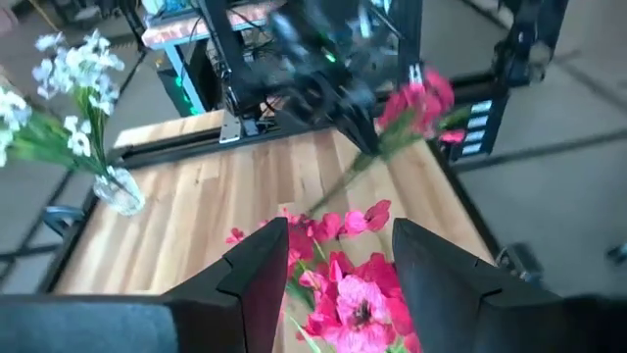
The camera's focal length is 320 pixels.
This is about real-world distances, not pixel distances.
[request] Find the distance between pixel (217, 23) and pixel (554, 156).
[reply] 1.882 meters or so.
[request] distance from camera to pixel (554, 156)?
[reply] Estimated at 1.712 meters.
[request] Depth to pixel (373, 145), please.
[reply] It's 0.418 meters away.
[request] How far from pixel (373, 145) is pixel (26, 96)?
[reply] Looks like 0.482 meters.
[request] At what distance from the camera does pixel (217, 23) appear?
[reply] Somewhere near 0.559 meters.
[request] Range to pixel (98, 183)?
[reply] Roughly 0.611 meters from the viewpoint.
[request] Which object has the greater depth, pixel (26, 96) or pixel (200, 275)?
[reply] Pixel (26, 96) is further.
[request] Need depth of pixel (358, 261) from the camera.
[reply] Its depth is about 0.501 meters.
